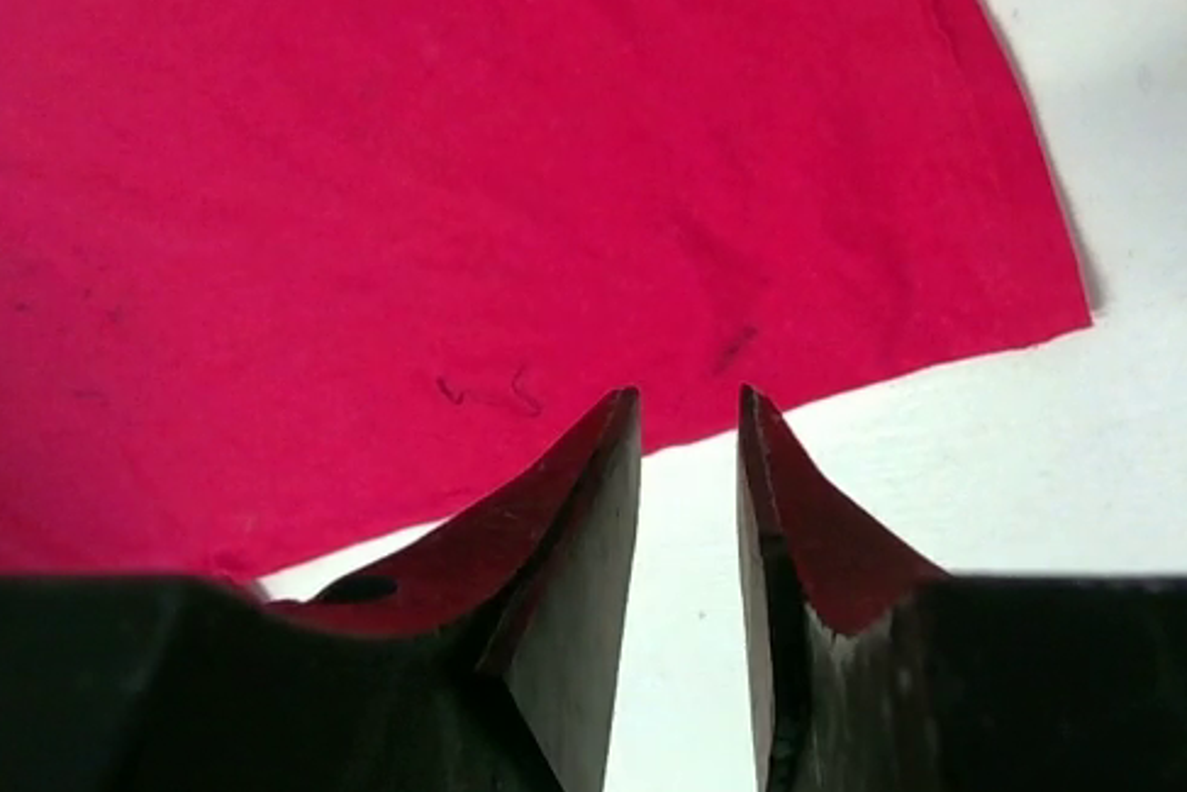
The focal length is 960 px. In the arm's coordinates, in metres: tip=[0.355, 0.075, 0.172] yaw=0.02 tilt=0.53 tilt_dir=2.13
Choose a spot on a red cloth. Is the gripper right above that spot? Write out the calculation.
Red cloth: pixel (410, 84)
Spot straight below the gripper: (859, 150)
Error right in the picture ≈ -0.149 m
Error up in the picture ≈ 0.012 m
Picture right, in the arm's axes = (cos(yaw), sin(yaw)) = (cos(0.02), sin(0.02)) = (1.000, 0.020)
Picture up, in the arm's axes = (-sin(yaw), cos(yaw)) = (-0.020, 1.000)
Move = error right · picture right + error up · picture up = -0.149 · (1.000, 0.020) + 0.012 · (-0.020, 1.000) = (-0.149, 0.009) m
Target = tip + move = (0.355, 0.075) + (-0.149, 0.009) = (0.206, 0.084) m
Distance to move = √((-0.149)² + 0.009²) = 0.149 m
Lined up (within 0.02 m)? 0.149 ≥ 0.02, so no
